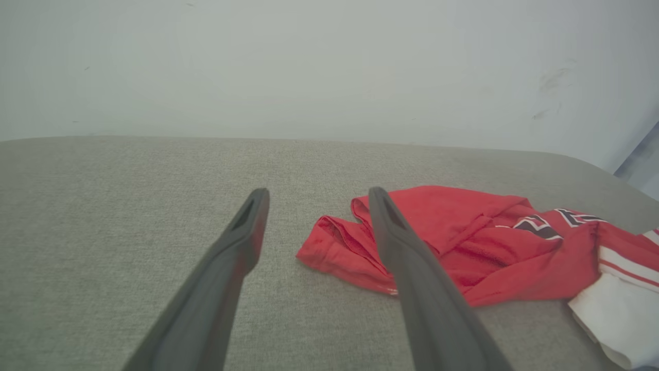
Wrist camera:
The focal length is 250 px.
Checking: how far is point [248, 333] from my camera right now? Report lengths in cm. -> 15.4
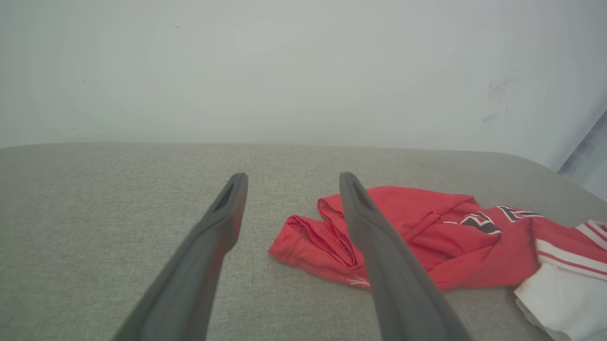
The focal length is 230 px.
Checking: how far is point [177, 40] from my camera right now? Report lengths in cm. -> 46.3
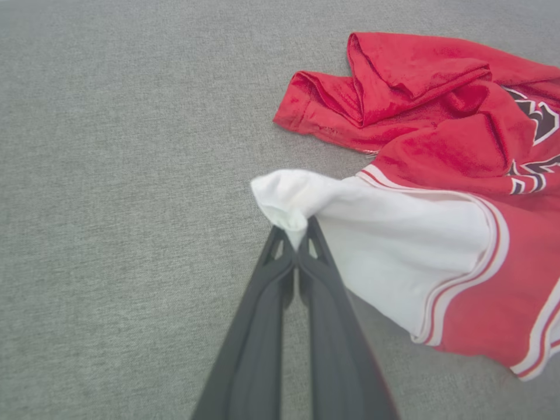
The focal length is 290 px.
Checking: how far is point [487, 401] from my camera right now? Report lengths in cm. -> 16.1
